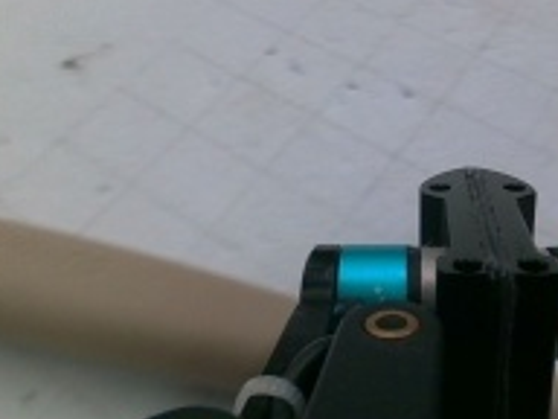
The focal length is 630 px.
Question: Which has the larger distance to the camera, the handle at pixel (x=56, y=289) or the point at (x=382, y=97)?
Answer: the point at (x=382, y=97)

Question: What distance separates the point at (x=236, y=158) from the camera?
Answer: 154mm

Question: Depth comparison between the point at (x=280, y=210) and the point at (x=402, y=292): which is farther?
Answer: the point at (x=280, y=210)

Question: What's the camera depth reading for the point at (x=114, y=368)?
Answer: 130mm

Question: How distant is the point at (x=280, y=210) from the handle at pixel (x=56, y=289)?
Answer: 47mm

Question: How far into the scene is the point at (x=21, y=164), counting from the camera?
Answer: 163mm

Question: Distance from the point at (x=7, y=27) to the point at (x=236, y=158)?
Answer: 84mm

